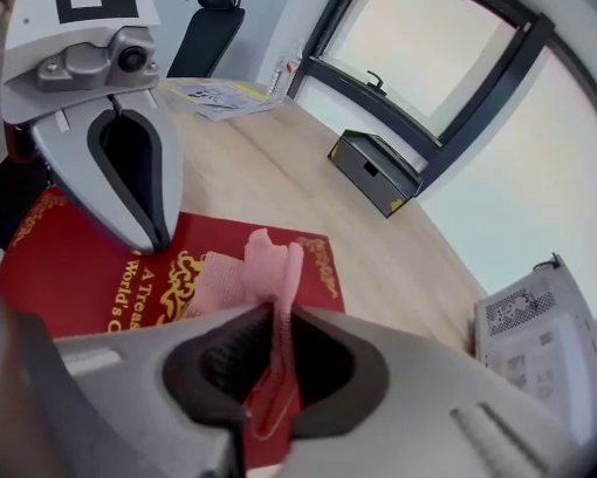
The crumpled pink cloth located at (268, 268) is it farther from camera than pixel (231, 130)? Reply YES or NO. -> NO
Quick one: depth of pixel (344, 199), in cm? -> ~32.8 cm
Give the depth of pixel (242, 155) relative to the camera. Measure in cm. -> ~26.7 cm
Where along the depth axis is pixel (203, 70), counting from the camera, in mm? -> ~432 mm
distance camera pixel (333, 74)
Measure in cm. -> ~71.3 cm
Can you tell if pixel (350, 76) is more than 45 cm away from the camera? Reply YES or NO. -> YES
